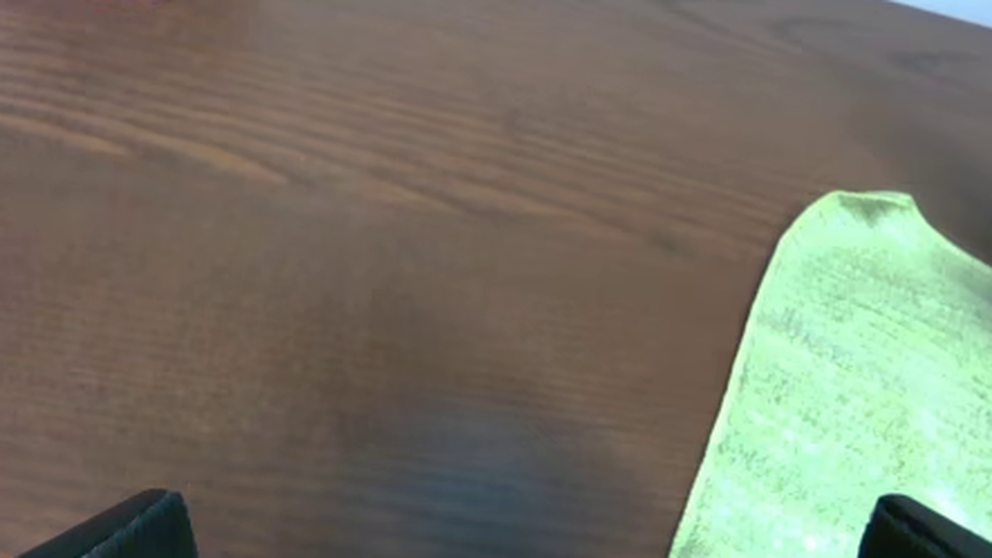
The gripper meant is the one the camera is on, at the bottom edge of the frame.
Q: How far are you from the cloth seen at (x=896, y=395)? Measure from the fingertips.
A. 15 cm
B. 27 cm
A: B. 27 cm
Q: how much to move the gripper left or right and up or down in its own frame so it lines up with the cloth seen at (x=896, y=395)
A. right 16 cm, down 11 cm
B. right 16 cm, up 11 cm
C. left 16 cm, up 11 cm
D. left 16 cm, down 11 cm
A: A. right 16 cm, down 11 cm
